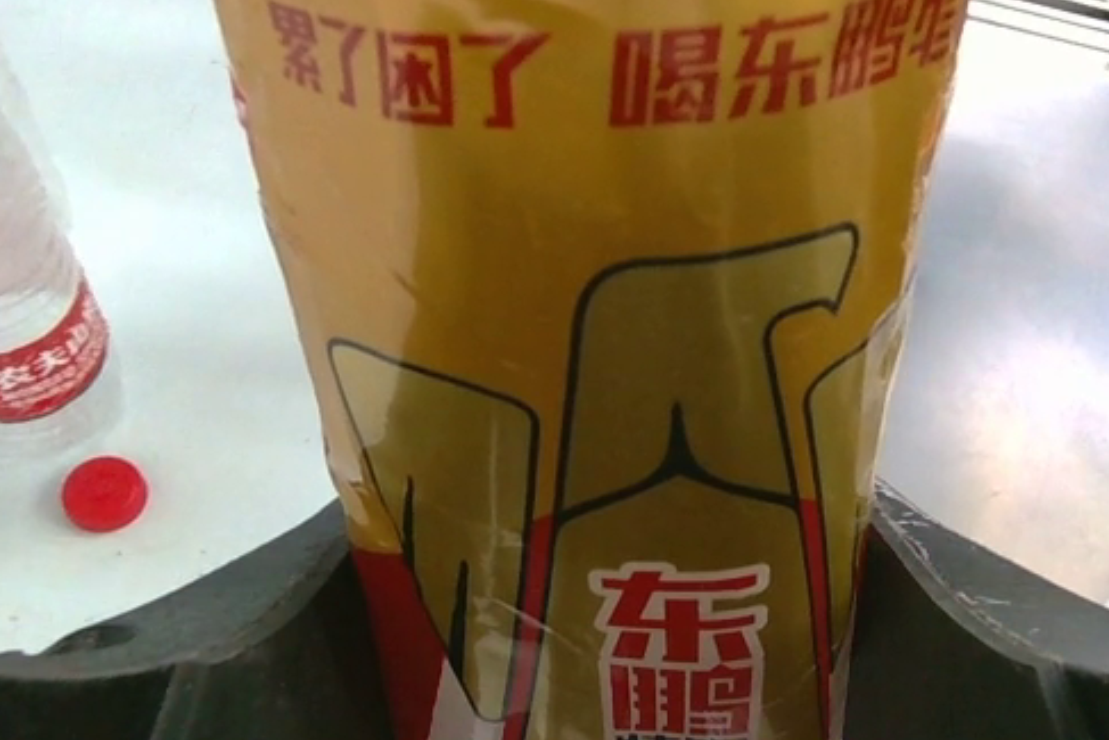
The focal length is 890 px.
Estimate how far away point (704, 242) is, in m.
0.070
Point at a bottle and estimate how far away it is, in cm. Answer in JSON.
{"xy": [5, 331], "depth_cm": 32.0}
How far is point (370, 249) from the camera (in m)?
0.074
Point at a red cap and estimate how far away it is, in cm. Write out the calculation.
Pixel: (108, 492)
Endpoints: (104, 458), (104, 531)
Apparent size = 531 - 458 = 73 px
True size ≈ 3.1 cm
Depth = focal length × true size / apparent size = 890 × 3.1 / 73 = 37.8 cm
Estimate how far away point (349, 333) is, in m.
0.081
